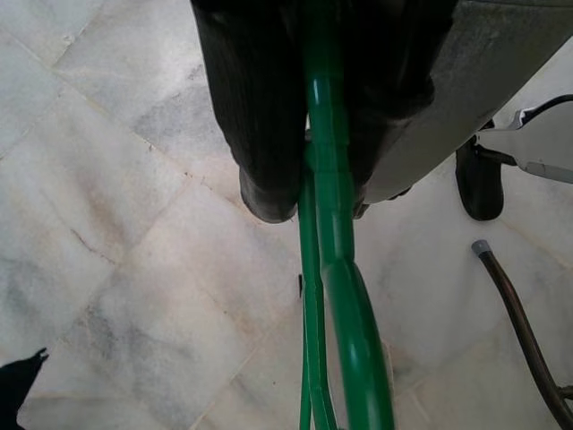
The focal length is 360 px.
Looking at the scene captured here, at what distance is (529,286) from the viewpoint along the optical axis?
0.601 m

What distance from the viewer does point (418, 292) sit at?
0.600 m

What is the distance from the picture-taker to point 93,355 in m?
0.596

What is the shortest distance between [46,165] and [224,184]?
31.0cm

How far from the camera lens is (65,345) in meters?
0.596

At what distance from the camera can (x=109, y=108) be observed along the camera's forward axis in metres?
0.610

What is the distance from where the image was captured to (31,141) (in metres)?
0.607

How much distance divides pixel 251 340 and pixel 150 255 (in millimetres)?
223

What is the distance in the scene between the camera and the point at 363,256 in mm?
602

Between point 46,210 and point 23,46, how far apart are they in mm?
291

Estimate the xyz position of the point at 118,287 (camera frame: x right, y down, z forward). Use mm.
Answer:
(-289, 108, 602)

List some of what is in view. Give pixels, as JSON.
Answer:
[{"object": "green hanger", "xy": [345, 305]}]

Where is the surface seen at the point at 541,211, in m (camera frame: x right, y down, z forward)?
(0.436, -0.021, 0.609)

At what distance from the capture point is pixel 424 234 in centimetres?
60.4

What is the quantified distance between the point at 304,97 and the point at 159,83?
632 mm
